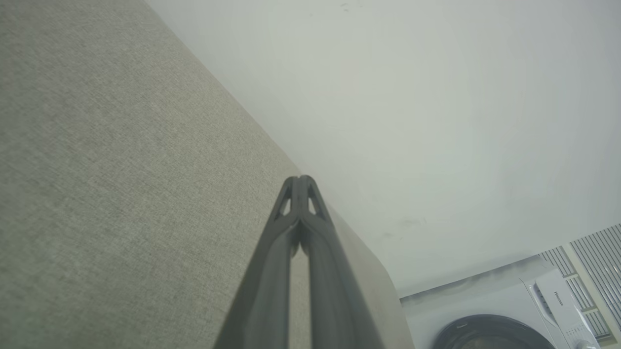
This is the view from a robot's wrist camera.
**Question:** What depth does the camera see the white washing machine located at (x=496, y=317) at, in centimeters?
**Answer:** Somewhere near 102.1 cm.

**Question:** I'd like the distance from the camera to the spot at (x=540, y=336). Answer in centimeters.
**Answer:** It's about 93.8 cm away.

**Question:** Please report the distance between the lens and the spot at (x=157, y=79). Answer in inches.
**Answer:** Roughly 10.3 in from the viewpoint.

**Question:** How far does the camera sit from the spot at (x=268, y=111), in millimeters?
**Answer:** Its depth is about 650 mm.

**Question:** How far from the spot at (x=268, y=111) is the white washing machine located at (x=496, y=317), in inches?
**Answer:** ~49.3 in

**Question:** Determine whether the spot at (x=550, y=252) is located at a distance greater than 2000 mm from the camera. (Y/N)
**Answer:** N.

